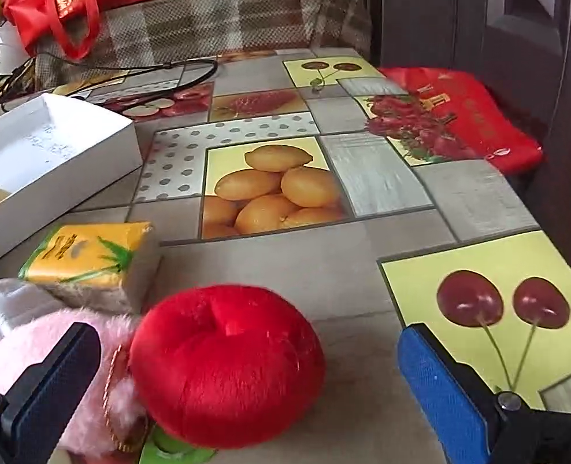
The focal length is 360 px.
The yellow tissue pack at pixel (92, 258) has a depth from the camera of 15 cm.
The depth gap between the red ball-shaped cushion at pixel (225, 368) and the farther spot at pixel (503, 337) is 5 cm.
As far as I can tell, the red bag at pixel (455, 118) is 52 cm from the camera.
